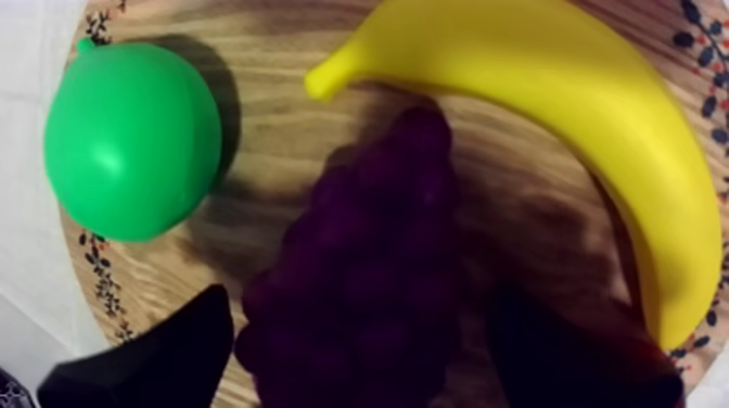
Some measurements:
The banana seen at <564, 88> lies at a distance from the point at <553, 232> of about 5cm.
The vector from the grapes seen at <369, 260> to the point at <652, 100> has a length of 8cm.
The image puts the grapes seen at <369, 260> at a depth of 10cm.
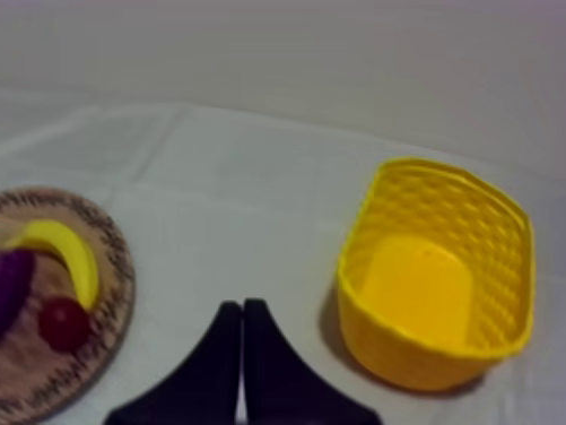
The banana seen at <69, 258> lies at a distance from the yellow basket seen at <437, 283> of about 39cm.
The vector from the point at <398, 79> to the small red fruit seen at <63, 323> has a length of 51cm.
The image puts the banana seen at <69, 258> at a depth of 40cm.
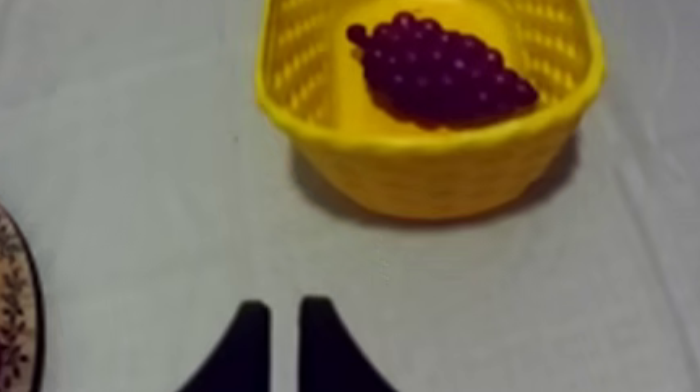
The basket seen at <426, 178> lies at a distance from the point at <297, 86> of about 10cm.
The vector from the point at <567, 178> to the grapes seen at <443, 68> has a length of 10cm.
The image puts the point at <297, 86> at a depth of 37cm.
